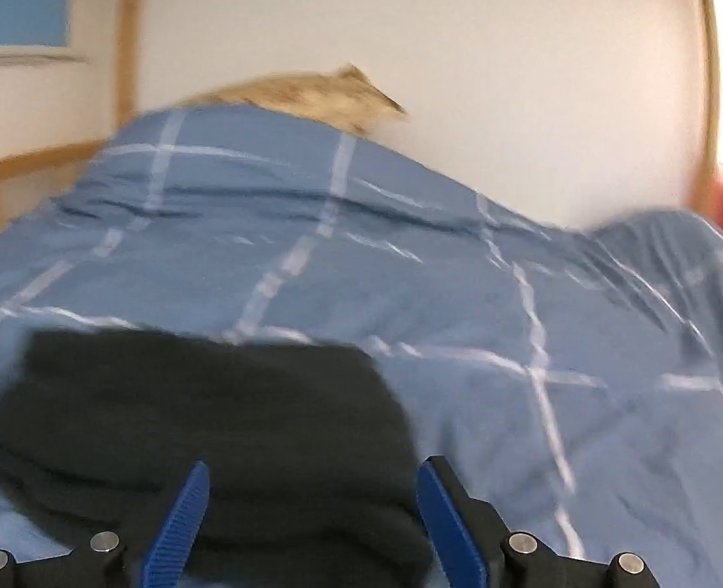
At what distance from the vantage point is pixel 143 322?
0.371m

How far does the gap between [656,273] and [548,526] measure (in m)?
0.723

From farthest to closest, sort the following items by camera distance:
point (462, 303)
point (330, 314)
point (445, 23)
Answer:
point (445, 23) > point (462, 303) > point (330, 314)

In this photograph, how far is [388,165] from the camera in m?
0.805

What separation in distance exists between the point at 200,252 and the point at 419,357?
1.119ft

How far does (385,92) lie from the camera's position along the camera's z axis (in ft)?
3.396

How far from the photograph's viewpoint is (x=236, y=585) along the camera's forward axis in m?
0.162

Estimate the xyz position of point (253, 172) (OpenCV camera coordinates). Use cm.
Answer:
(-19.2, -22.7, 70.6)

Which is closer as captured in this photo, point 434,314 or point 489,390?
point 489,390

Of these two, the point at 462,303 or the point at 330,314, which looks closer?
the point at 330,314

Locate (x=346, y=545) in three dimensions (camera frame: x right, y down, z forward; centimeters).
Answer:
(-0.5, 12.1, 16.9)

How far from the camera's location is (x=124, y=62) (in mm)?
1036

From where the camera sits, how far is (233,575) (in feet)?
0.499

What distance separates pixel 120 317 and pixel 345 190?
48.6cm

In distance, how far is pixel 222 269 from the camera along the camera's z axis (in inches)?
18.85

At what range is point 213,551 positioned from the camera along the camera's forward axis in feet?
0.514

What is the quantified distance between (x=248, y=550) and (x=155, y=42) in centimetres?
145.8

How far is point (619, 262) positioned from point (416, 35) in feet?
2.561

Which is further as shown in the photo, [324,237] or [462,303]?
[324,237]

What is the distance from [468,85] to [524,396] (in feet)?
3.103

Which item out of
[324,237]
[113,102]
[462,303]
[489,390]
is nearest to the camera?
[489,390]

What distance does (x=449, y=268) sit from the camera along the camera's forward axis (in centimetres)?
55.3

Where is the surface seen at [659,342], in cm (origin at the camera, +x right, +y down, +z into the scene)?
(42.9, 5.0, 46.2)
